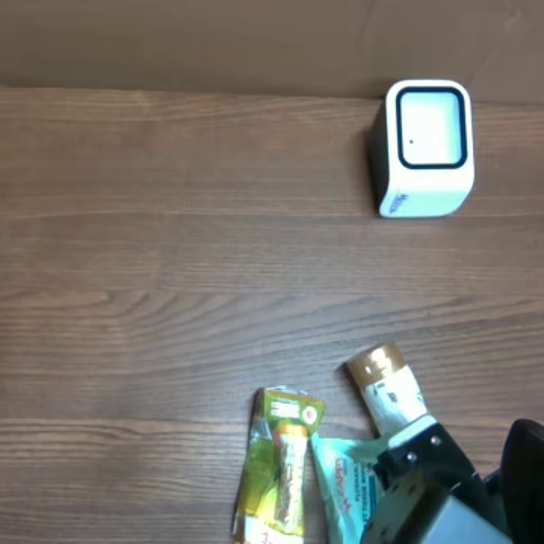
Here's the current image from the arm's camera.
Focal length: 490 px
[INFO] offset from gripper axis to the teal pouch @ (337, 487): right by 8 cm / down by 27 cm
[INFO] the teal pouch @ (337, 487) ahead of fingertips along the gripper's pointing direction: 22 cm
